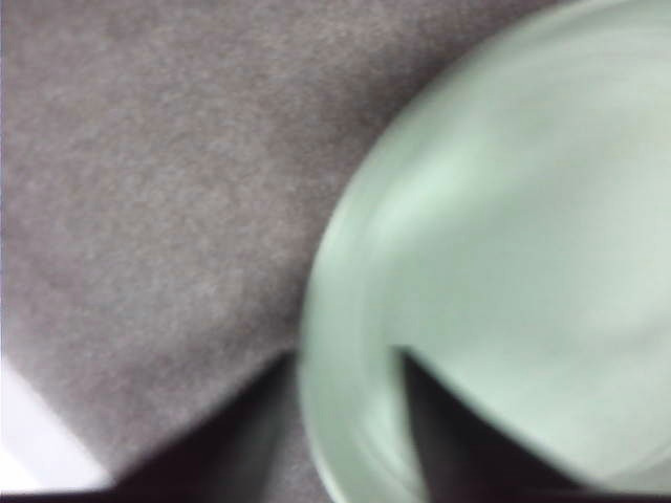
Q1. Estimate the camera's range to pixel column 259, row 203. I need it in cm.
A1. Approximately 14.1 cm

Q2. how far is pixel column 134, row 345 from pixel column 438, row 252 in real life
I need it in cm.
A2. Approximately 9.7 cm

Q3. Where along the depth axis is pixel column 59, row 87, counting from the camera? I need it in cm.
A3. Approximately 12.4 cm

